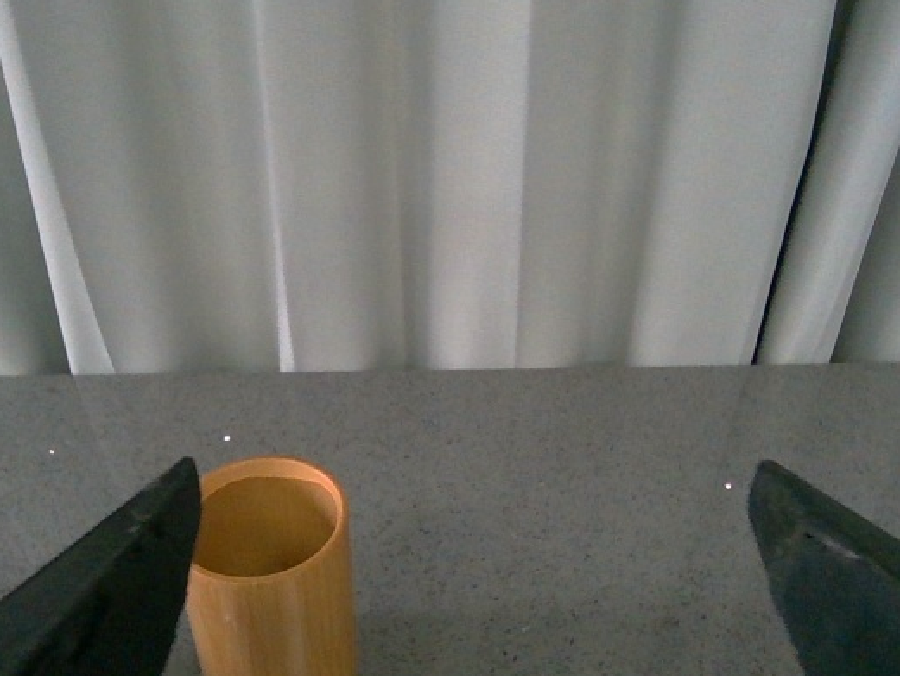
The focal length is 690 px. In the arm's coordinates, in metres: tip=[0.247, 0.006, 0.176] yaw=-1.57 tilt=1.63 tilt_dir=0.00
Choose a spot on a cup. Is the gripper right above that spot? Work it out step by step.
Cup: pixel (272, 595)
Spot straight below the gripper: below the picture
Error right in the picture ≈ -0.068 m
Error up in the picture ≈ 0.125 m
Picture right, in the arm's axes = (cos(yaw), sin(yaw)) = (cos(-1.57), sin(-1.57)) = (0.001, -1.000)
Picture up, in the arm's axes = (-sin(yaw), cos(yaw)) = (1.000, 0.001)
Move = error right × picture right + error up × picture up = -0.068 × (0.001, -1.000) + 0.125 × (1.000, 0.001) = (0.125, 0.068) m
New position = tip + move = (0.247, 0.006) + (0.125, 0.068) = (0.372, 0.074) m
Length of the move = √(0.125² + 0.068²) = 0.142 m
Lined up (within 0.02 m)? 0.142 ≥ 0.02, so no
